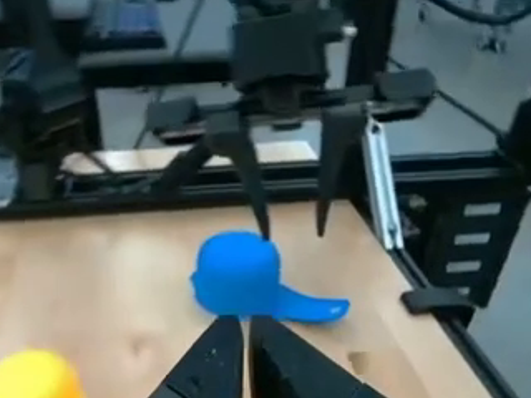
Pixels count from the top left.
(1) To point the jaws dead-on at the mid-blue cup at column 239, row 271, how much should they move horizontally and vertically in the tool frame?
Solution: 2.4 centimetres to the right and 11.0 centimetres down
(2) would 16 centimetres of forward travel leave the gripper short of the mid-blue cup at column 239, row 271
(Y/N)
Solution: Y
